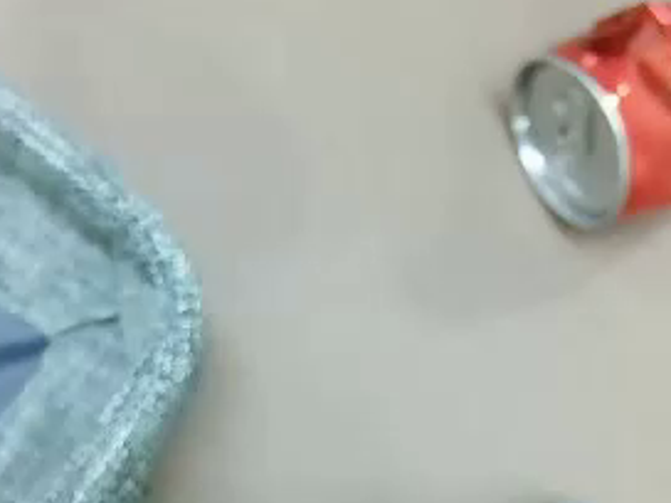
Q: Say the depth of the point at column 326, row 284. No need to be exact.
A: 0.26 meters
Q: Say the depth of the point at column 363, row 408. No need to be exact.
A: 0.25 meters
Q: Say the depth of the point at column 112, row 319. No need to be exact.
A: 0.23 meters
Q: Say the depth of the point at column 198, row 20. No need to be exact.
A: 0.28 meters
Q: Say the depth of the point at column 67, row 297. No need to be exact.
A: 0.24 meters
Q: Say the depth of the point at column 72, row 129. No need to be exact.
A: 0.26 meters
